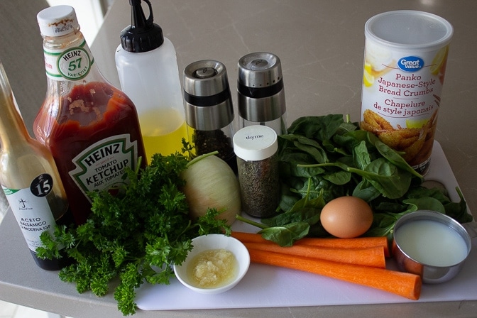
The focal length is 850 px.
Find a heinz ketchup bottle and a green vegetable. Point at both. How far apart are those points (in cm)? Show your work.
Heinz ketchup bottle: at (82, 114), depth ≈ 85.8 cm
Green vegetable: at (343, 174), depth ≈ 91.6 cm
Difference in the image plane ≈ 27.6 cm
Depth difference = 91.6 - 85.8 = 5.8 cm
Straight-line distance = √(difference in the image plane² + depth difference²) = √(27.6² + 5.8²) = 28.2 cm
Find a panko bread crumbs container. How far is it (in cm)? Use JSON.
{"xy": [404, 81], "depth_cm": 88.3}
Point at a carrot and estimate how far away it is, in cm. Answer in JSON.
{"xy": [346, 272], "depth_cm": 85.2}
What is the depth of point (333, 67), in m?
1.22
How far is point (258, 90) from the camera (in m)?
0.92
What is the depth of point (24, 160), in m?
0.82
